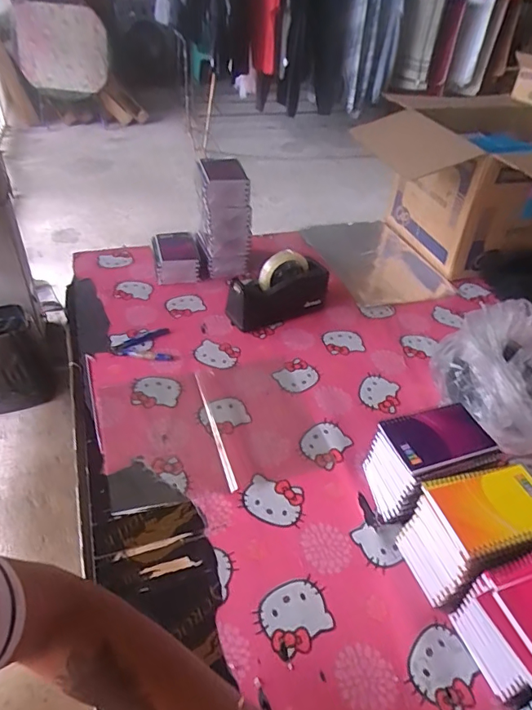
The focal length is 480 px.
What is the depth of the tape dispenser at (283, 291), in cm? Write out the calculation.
Endpoints: (227, 316), (325, 268)
Actual size ≈ 21.7 cm
Size in the image = √((325 − 227)² + (316 − 268)²) = 109 px
Depth = focal length × actual size / size in the image = 480 × 21.7 / 109 = 95.6 cm
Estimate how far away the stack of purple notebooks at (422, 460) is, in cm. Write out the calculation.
Endpoints: (374, 517), (492, 439)
Actual size ≈ 18.7 cm
Size in the image = √((492 − 374)² + (517 − 439)²) = 141 px
Depth = focal length × actual size / size in the image = 480 × 18.7 / 141 = 63.7 cm
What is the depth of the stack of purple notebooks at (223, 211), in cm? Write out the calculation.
Endpoints: (223, 158), (226, 279)
Actual size ≈ 26.3 cm
Size in the image = √((226 − 223)² + (279 − 158)²) = 121 px
Depth = focal length × actual size / size in the image = 480 × 26.3 / 121 = 104.3 cm
